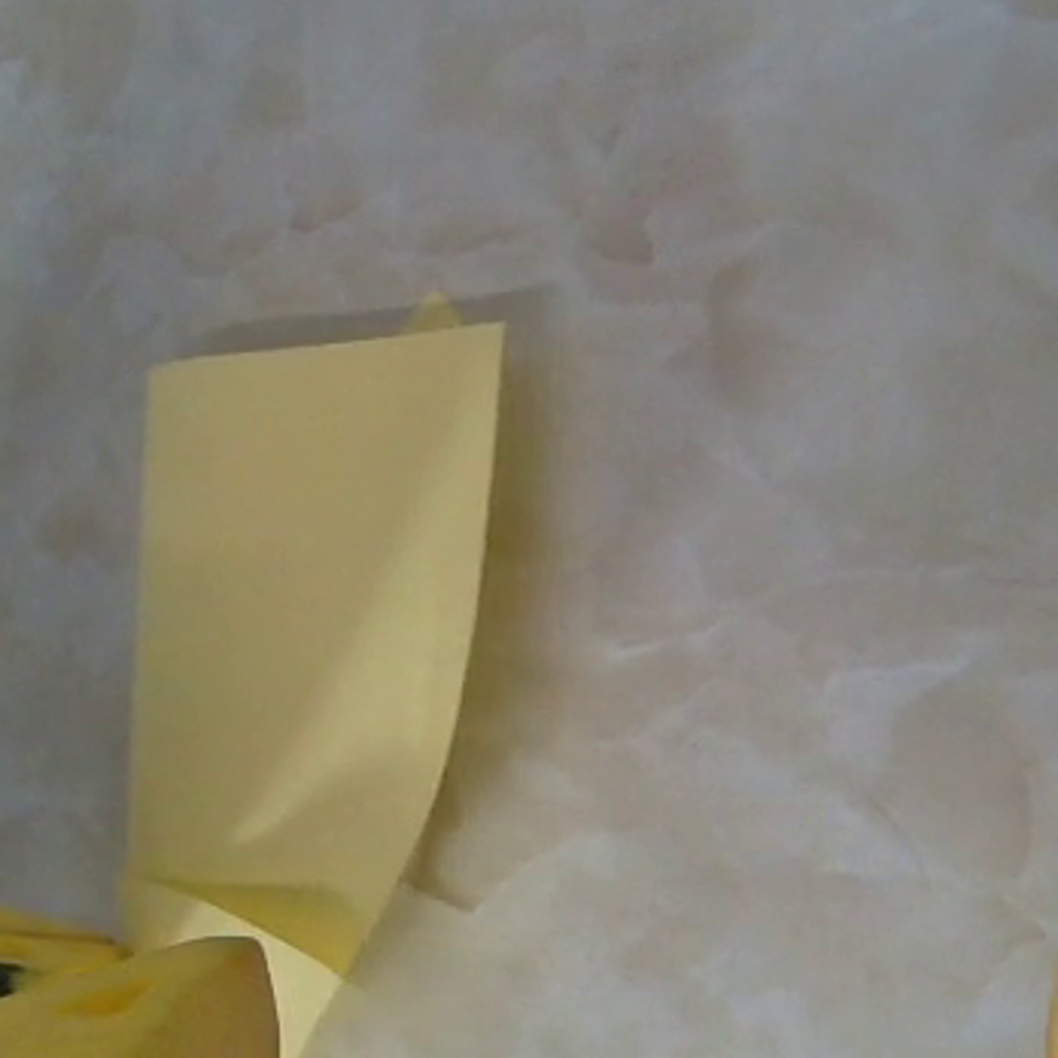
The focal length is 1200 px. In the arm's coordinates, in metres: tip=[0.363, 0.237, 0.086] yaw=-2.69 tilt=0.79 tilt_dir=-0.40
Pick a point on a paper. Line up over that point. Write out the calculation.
Paper: pixel (314, 475)
Going straight down, the gripper lands at: (981, 874)
Gap right in the picture ≈ -0.117 m
Gap up in the picture ≈ 0.063 m
Picture right, in the arm's axes = (cos(yaw), sin(yaw)) = (cos(-2.69), sin(-2.69)) = (-0.900, -0.436)
Picture up, in the arm's axes = (-sin(yaw), cos(yaw)) = (0.436, -0.900)
Move = gap right × picture right + gap up × picture up = -0.117 × (-0.900, -0.436) + 0.063 × (0.436, -0.900) = (0.133, -0.006) m
Target = tip + move = (0.363, 0.237) + (0.133, -0.006) = (0.496, 0.231) m
Distance to move = √(0.133² + (-0.006)²) = 0.133 m
Lined up before the move (within 0.02 m)? 0.133 ≥ 0.02, so no
